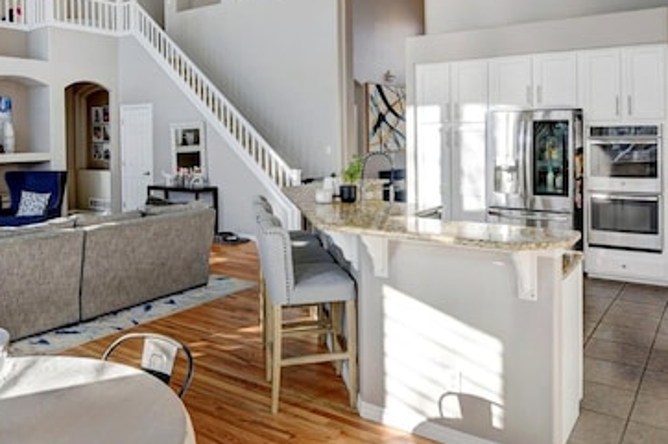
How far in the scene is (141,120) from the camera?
9447 millimetres

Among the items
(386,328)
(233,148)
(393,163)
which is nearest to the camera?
(386,328)

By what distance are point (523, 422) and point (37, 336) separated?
3.44 metres

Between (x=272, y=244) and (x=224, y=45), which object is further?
(x=224, y=45)

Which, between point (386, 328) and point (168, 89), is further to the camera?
point (168, 89)

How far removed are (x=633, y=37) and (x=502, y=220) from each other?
2116 millimetres

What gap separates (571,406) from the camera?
298cm

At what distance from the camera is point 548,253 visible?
254 cm

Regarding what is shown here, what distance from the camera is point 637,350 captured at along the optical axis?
4115mm

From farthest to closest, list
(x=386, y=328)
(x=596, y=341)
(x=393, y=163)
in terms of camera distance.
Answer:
(x=393, y=163) > (x=596, y=341) > (x=386, y=328)

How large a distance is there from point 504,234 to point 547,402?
73 centimetres

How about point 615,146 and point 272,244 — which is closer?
point 272,244

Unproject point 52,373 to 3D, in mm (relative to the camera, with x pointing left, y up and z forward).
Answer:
(846, -448, 1756)

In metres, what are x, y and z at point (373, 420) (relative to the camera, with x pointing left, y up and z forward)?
(-0.19, -1.01, 3.14)

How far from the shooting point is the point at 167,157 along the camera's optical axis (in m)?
9.26

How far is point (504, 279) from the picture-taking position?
2675mm

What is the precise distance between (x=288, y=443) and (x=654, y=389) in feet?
6.93

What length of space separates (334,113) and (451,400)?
20.4ft

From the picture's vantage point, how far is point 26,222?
7.55 meters

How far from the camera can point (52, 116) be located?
8784 mm

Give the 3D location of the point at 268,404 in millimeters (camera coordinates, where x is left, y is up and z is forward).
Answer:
(371, -996, 3332)

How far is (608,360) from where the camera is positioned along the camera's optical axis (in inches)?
156

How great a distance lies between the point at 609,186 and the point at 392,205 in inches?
116
